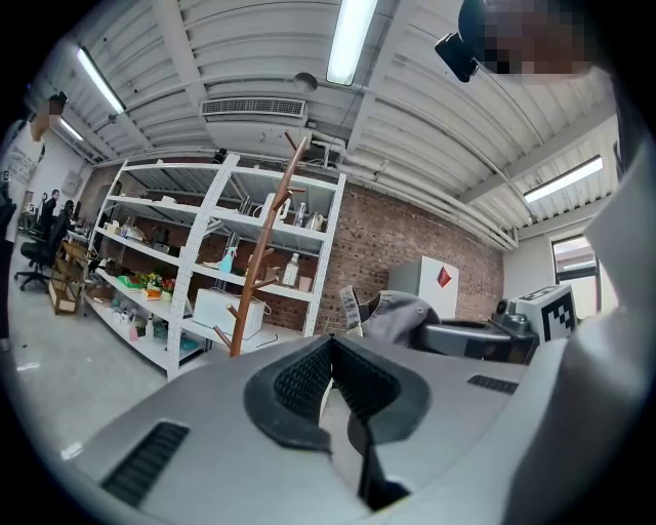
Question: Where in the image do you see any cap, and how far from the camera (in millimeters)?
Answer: column 398, row 312, 158 mm

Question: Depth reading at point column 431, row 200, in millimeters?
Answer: It's 1772 mm away.

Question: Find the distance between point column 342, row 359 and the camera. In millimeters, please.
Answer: The camera is 90 mm from point column 342, row 359.

